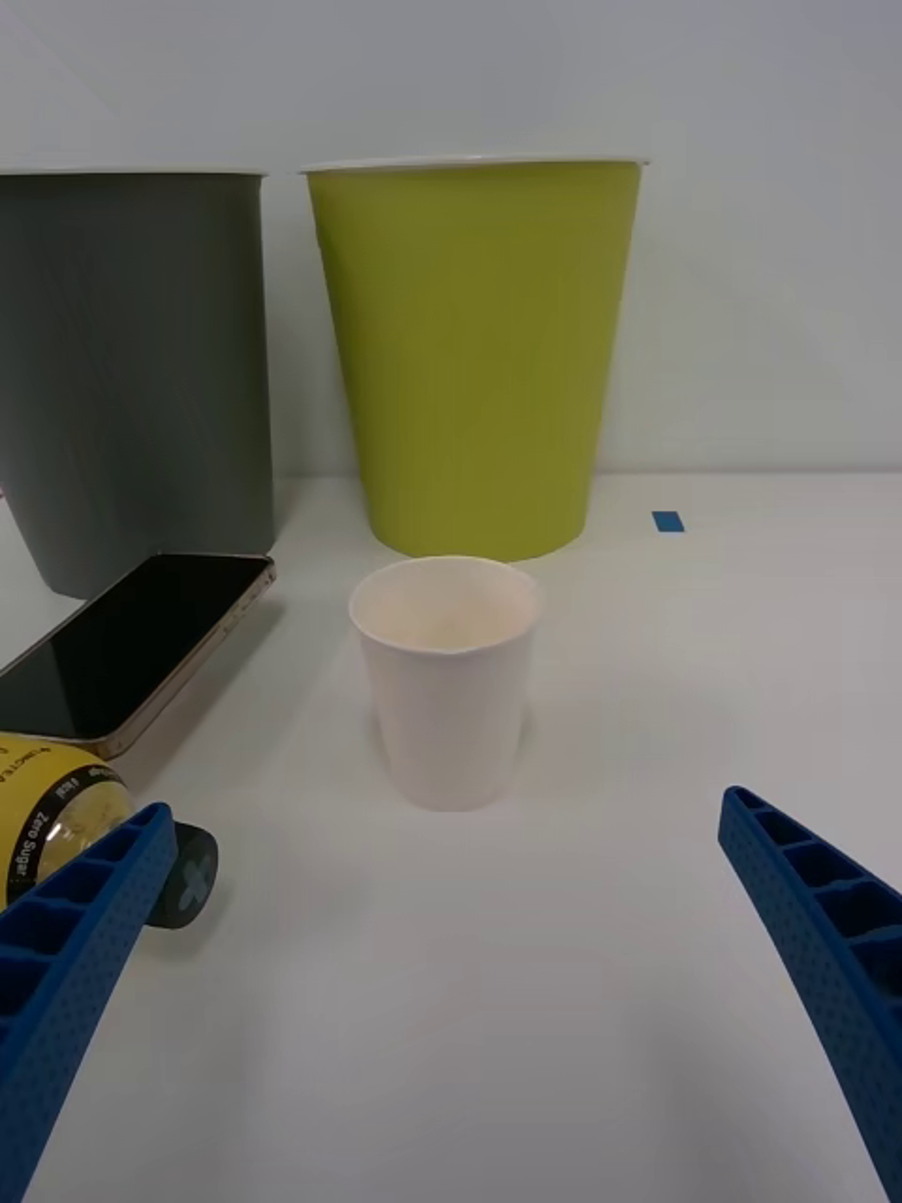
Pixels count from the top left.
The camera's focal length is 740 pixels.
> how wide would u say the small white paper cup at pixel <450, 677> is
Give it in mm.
The small white paper cup at pixel <450, 677>: about 58 millimeters.
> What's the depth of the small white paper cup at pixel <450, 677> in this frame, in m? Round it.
It's 0.24 meters away.
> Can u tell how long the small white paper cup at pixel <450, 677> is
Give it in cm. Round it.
It's about 10 centimeters long.
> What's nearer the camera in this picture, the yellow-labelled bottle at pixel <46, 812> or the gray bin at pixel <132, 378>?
Looks like the yellow-labelled bottle.
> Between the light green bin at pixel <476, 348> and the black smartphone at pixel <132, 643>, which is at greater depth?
The light green bin is the farther one.
